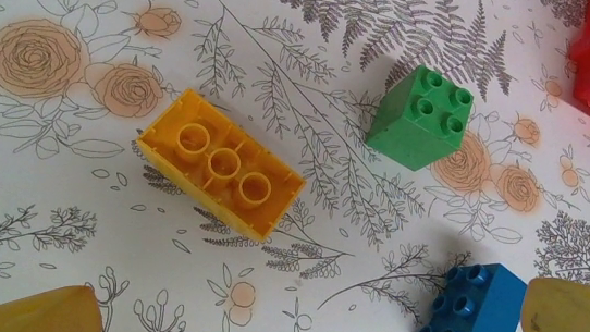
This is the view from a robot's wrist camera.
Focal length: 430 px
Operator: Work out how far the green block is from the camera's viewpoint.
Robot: Around 0.188 m
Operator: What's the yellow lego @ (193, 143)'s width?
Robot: Around 0.033 m
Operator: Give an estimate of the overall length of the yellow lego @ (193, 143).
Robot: Around 0.063 m
